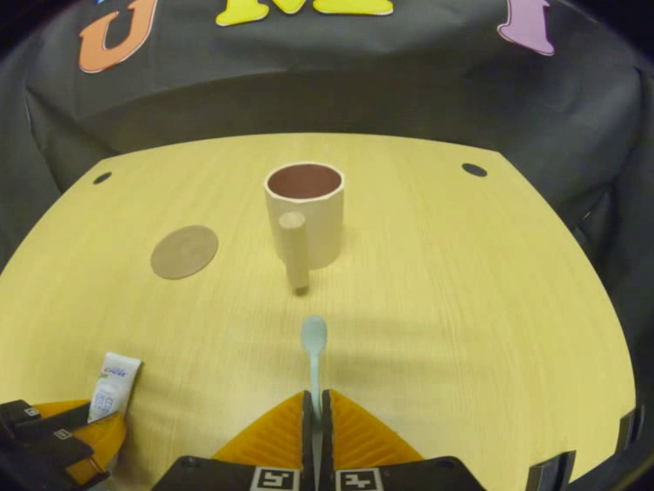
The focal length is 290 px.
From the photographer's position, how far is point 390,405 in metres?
0.18

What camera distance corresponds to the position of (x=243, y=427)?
0.17 m

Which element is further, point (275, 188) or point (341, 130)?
point (341, 130)

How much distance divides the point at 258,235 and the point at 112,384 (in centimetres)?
25.1

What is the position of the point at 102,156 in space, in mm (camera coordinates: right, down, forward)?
(-661, -328, 587)

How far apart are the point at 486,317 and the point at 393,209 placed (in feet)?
0.66

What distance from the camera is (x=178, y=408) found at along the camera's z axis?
17.2 cm

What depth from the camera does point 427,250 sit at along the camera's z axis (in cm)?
31.2

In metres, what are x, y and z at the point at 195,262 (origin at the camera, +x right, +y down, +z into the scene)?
(-0.152, 0.019, 0.297)

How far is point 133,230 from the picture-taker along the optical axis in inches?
13.48

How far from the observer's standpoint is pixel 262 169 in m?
0.45

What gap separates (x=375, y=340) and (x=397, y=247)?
5.20 inches

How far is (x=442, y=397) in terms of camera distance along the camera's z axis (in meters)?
0.18

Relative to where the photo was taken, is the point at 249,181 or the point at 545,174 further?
the point at 545,174

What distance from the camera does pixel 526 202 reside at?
0.40m

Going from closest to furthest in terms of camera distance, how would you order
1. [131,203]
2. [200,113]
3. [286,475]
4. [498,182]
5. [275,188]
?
1. [286,475]
2. [275,188]
3. [131,203]
4. [498,182]
5. [200,113]

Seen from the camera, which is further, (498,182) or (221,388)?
(498,182)

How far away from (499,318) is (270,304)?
0.24 metres

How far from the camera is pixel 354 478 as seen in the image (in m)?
0.05

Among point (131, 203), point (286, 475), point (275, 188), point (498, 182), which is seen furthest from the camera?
point (498, 182)

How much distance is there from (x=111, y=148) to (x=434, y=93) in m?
0.83

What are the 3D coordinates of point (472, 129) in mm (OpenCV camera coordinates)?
(326, -308, 516)

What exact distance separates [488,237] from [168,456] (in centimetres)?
45.4
